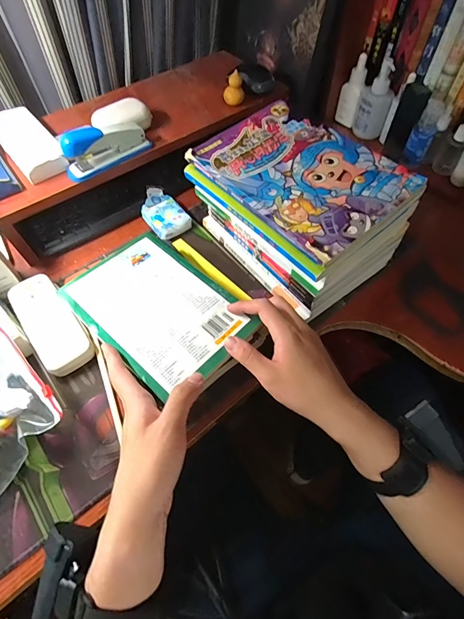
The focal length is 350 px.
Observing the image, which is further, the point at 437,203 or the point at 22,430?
the point at 437,203

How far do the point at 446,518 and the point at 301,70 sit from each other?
0.69m

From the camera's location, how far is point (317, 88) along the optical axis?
0.63m

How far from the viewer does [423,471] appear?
351mm

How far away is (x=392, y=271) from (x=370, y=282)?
0.04 metres

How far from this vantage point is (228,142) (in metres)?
0.46

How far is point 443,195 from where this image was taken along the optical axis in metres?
0.61

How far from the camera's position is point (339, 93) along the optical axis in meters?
0.66

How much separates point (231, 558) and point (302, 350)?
0.31 m

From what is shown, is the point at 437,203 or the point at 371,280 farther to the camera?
the point at 437,203

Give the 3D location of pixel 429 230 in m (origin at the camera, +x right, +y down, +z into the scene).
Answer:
(0.347, -0.139, 0.616)

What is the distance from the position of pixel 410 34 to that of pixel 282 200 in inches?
16.53

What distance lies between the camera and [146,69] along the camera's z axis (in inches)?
25.97

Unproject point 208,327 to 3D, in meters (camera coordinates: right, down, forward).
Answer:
(-0.027, 0.021, 0.406)

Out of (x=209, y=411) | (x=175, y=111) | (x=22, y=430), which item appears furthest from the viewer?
(x=175, y=111)

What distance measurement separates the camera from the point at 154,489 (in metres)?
0.27

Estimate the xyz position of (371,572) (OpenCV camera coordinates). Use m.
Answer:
(0.172, 0.325, 0.432)

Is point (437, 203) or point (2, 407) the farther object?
point (437, 203)

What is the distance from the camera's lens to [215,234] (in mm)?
554

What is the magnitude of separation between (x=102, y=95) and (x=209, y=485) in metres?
0.69

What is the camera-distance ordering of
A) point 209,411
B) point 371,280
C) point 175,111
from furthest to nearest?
point 175,111, point 371,280, point 209,411

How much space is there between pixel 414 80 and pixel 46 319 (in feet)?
2.21

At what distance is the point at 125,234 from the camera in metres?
0.57
